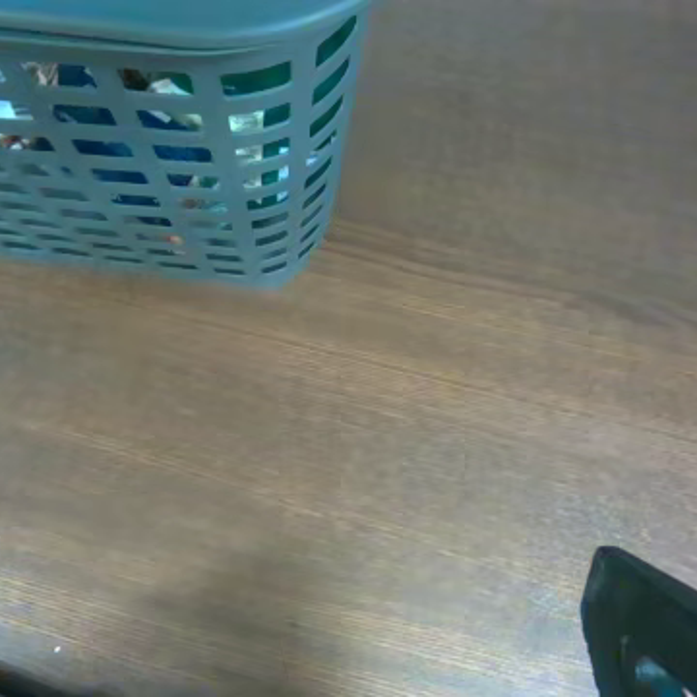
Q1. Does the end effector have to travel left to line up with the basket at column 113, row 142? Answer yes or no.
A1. yes

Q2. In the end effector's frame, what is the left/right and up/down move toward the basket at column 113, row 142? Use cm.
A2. 7.2 centimetres to the left and 3.8 centimetres up

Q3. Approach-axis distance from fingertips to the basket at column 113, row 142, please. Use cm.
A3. about 21.7 centimetres

